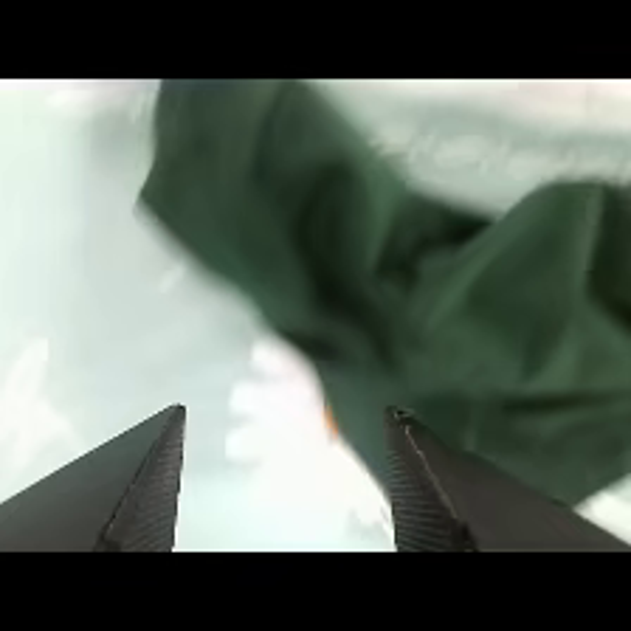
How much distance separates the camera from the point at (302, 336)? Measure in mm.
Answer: Its depth is about 266 mm.
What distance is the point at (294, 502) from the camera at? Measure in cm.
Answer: The depth is 29 cm.
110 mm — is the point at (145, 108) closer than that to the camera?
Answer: No
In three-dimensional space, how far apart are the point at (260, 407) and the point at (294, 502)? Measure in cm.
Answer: Estimated: 5 cm.
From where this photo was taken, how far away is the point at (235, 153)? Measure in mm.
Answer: The depth is 232 mm.
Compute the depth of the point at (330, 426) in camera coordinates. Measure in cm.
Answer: Around 28 cm.
